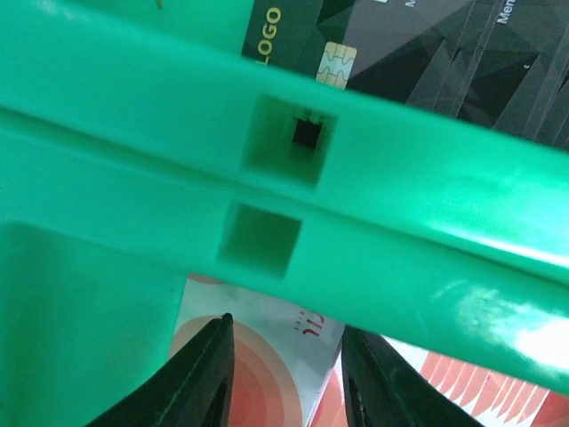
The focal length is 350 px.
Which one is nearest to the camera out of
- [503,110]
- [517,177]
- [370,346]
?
[517,177]

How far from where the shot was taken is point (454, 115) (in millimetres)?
93

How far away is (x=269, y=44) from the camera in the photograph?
0.325 feet

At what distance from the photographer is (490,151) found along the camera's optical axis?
0.093 feet

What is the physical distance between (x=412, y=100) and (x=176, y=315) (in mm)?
97

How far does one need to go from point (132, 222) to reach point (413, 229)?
0.089 feet

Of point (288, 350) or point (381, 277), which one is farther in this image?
point (288, 350)

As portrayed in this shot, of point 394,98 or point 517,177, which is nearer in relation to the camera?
point 517,177

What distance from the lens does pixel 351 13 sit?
0.303 feet

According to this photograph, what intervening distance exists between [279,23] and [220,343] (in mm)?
87

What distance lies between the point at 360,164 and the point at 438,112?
7.7 centimetres

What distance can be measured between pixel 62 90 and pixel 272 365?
92 mm

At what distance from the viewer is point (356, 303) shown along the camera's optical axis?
0.034 metres

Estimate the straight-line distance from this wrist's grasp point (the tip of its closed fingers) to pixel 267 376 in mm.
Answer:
19

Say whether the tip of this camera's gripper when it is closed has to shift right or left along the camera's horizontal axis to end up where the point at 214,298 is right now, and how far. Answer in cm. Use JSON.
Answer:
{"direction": "left", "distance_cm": 2.3}

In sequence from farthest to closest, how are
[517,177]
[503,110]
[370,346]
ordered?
[503,110] → [370,346] → [517,177]

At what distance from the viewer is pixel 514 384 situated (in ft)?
0.327

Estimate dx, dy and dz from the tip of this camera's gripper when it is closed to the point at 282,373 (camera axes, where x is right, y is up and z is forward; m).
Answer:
(-0.002, -0.014, 0.006)

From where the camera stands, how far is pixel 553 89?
0.288 feet

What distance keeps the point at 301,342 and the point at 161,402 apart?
0.170 ft

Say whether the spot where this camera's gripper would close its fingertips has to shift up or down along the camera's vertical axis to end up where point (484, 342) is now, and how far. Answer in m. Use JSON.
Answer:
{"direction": "up", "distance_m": 0.021}

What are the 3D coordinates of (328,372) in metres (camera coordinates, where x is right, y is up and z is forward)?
(0.012, -0.045, 0.097)

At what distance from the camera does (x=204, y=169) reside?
3.1cm

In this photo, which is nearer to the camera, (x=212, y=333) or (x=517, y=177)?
(x=517, y=177)

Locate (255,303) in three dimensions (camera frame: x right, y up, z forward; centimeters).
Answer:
(-0.9, -2.5, 9.9)

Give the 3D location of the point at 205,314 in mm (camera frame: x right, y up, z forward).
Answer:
(-26, -31, 106)

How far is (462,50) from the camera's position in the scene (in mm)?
89
